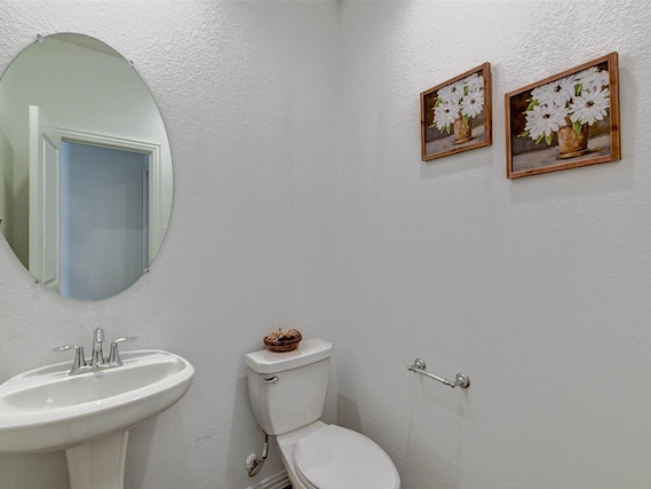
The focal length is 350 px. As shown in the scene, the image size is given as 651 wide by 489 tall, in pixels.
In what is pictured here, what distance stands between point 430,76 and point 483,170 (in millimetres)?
493

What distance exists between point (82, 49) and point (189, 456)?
5.32 feet

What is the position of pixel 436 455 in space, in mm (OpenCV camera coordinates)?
(456, 864, 1428)

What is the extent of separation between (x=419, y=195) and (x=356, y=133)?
1.77ft

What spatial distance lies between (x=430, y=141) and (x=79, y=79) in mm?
1351

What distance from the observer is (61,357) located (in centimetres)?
122

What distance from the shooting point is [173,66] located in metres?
1.42

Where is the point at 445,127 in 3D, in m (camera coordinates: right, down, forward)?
(0.49, -0.48, 1.42)

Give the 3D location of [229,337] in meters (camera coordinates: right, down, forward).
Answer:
(-0.43, 0.41, 1.57)

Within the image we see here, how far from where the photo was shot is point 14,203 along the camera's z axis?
3.76 ft

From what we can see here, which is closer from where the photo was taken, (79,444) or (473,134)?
(79,444)

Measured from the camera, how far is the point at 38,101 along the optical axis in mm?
1193

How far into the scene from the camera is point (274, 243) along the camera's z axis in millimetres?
1697

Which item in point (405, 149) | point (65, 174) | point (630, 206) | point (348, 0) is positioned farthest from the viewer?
point (348, 0)

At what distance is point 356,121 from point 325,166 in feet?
0.92

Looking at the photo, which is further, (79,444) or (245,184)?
(245,184)

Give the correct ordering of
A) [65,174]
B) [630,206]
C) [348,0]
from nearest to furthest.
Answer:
[630,206], [65,174], [348,0]

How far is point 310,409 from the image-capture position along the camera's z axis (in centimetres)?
162

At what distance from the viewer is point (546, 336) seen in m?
1.12

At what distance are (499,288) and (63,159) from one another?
161cm

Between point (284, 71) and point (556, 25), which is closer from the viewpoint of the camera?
point (556, 25)

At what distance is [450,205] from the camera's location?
1396mm

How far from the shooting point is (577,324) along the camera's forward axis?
1.05 meters
